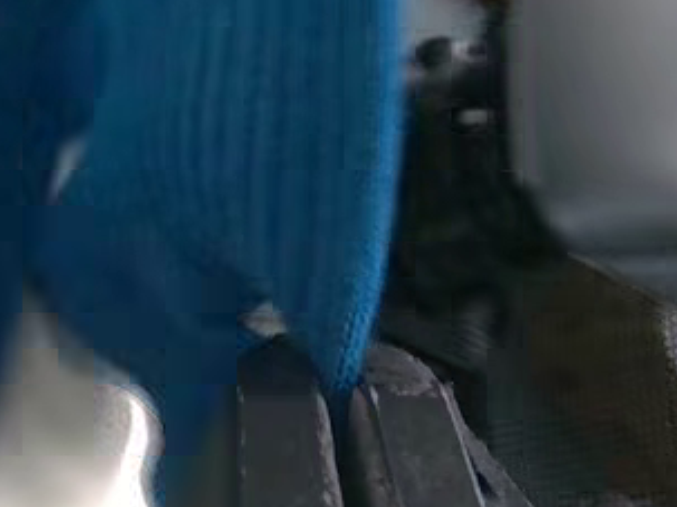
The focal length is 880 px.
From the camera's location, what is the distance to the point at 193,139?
91mm

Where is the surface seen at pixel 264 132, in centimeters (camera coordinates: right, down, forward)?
(-0.7, -1.1, 8.4)

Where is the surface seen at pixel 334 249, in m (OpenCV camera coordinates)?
(-0.001, 0.000, 0.079)

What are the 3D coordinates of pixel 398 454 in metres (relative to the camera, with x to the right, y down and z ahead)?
(0.004, 0.015, 0.067)

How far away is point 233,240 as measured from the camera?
88 mm

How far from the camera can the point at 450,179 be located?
1.028 ft

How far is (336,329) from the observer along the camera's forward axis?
0.258 ft

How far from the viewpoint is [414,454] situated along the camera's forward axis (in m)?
0.07

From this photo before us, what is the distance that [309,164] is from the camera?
0.08m

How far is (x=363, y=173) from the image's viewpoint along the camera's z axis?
77mm

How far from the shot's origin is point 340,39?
78 mm

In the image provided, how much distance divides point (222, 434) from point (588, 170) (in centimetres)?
21.6

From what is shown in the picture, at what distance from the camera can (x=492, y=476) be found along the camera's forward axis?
7.0cm
